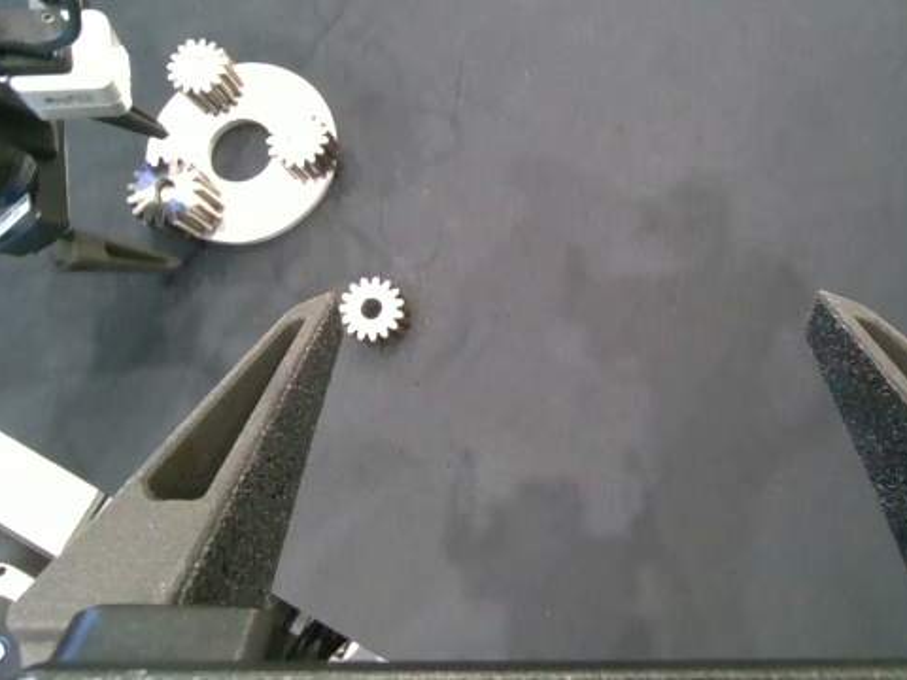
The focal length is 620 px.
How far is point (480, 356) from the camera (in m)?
0.413
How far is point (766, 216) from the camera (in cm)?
42.1
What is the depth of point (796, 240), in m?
0.418
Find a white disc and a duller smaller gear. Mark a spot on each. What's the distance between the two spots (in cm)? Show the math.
White disc: at (273, 199), depth ~ 43.3 cm
Duller smaller gear: at (176, 201), depth ~ 39.9 cm
Offset across the image ~ 5.1 cm
Depth offset = 43.3 - 39.9 = 3.4 cm
Total distance = sqrt(offset across the image**2 + depth offset**2) = sqrt(5.1**2 + 3.4**2) = 6.1 cm
